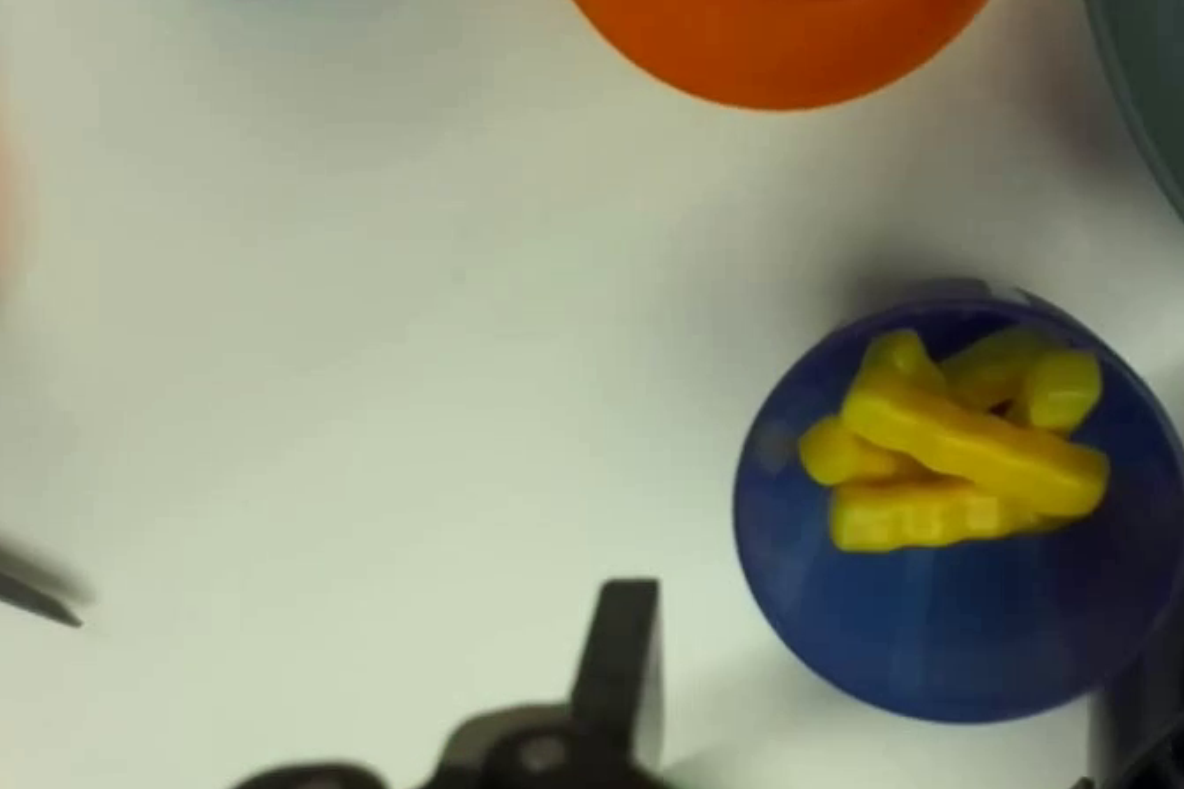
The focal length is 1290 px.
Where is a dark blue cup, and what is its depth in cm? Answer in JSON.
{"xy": [951, 629], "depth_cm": 25.5}
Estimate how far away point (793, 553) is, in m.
0.25
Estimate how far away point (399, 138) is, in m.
0.29
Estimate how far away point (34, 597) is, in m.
0.34
